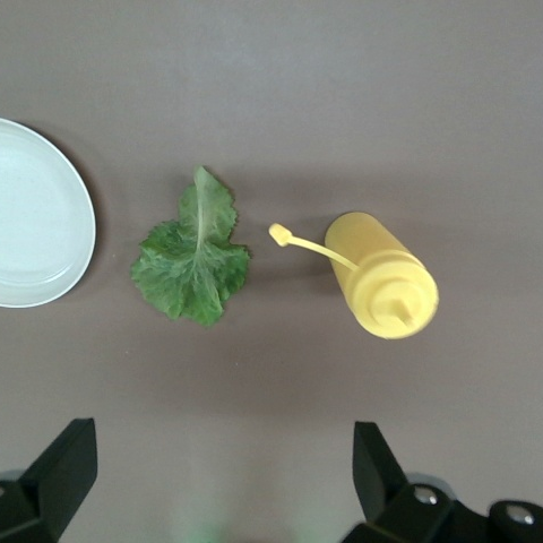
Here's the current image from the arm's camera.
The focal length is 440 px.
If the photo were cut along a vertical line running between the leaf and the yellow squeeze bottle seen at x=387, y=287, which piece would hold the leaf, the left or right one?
left

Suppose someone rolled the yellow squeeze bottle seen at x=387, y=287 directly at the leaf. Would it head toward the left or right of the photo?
left

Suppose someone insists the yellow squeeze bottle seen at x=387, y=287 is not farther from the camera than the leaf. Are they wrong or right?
right

